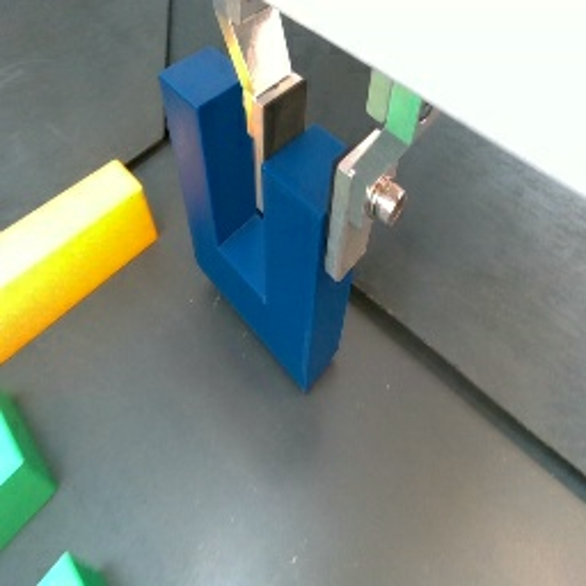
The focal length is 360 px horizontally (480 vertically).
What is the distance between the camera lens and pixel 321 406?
20.3cm

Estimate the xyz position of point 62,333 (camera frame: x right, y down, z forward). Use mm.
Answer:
(-145, 18, 231)

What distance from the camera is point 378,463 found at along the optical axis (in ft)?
0.612

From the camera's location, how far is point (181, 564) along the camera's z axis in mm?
166

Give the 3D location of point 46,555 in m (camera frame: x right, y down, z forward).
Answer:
(-0.114, 0.093, 0.169)

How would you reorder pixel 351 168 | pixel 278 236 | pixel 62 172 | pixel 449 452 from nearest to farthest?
pixel 351 168
pixel 278 236
pixel 449 452
pixel 62 172

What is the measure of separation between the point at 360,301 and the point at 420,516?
0.103 metres

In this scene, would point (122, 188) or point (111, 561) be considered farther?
point (122, 188)

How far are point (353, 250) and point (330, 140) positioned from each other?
39 millimetres

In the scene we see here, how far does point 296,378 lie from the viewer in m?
0.207

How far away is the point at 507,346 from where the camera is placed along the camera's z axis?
190 millimetres

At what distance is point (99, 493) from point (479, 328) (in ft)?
0.695

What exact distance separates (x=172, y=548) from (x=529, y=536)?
0.556ft

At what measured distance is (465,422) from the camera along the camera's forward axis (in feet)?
0.645

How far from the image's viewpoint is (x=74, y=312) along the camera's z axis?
0.239 m

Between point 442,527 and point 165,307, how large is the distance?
18.7cm

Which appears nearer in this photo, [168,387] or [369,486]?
[369,486]

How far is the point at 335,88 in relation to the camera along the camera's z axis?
24.4cm

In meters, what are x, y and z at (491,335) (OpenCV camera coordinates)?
(0.111, 0.016, 0.193)

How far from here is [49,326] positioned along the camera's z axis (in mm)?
234

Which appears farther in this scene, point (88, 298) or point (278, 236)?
point (88, 298)

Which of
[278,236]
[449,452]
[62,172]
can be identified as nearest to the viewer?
[278,236]

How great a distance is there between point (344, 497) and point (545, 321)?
0.123 meters
